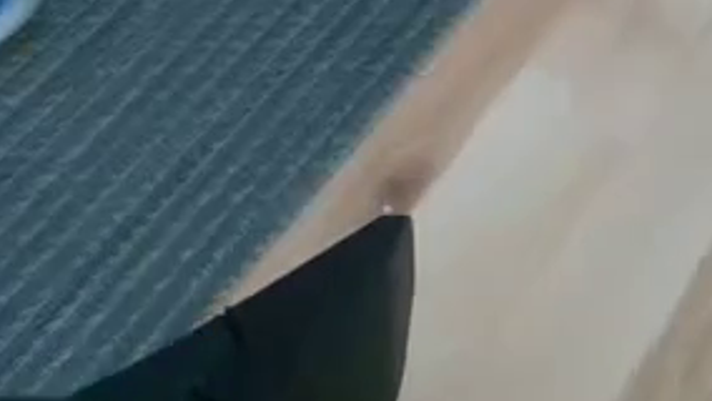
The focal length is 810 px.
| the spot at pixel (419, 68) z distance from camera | 25.8 cm |
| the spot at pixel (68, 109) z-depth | 24.7 cm |
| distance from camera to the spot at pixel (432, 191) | 25.3 cm |
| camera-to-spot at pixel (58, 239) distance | 24.2 cm |
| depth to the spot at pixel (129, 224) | 24.4 cm |
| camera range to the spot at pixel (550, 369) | 24.9 cm |
